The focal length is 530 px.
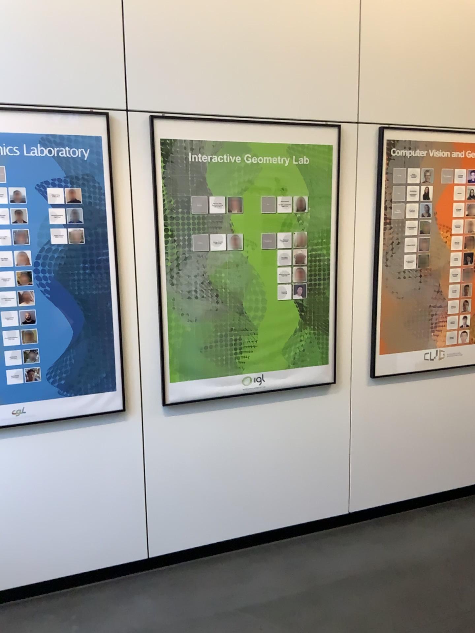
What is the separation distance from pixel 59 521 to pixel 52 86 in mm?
1881

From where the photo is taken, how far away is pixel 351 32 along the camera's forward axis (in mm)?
2520

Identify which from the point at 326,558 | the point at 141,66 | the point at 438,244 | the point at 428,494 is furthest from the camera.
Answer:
the point at 428,494

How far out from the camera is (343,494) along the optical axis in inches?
115

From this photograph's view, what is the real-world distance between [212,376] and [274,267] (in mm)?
602

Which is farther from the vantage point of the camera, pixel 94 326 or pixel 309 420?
pixel 309 420

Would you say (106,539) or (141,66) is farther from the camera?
(106,539)

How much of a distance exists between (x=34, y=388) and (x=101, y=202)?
837 mm

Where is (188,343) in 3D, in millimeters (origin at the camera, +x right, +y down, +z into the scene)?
(-226, 159, 2461)

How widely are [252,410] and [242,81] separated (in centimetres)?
156

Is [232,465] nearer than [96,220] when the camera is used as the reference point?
No

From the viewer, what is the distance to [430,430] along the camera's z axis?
3.06 metres

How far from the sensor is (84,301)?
2268 millimetres

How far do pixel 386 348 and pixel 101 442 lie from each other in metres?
1.54

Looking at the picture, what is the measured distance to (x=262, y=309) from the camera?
2.56 metres

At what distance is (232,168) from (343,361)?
1152 mm

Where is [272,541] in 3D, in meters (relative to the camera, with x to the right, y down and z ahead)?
(0.19, 1.22, 2.77)

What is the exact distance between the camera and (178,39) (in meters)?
2.26

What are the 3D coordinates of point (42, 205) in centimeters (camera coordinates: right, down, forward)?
(-79, -42, 214)

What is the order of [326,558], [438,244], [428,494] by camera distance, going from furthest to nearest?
[428,494] → [438,244] → [326,558]

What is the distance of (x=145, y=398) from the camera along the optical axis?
2441 millimetres

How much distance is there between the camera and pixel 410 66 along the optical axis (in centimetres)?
266

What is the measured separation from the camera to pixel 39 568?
2398 millimetres
